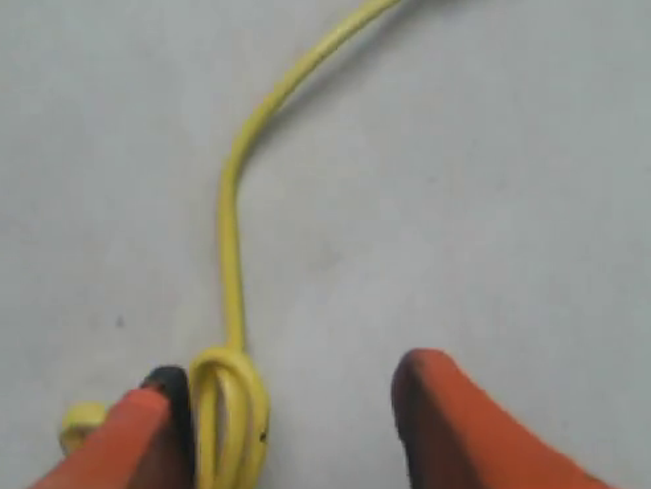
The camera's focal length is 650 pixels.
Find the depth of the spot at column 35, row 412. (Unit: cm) The spot at column 35, row 412 sits about 16.8 cm away.
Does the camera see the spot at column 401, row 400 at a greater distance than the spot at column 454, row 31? no
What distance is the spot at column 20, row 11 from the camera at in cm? Roughly 15.9 cm.
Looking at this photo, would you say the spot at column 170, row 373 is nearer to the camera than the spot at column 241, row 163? yes
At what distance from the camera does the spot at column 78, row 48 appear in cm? The camera is 16.4 cm from the spot at column 78, row 48.
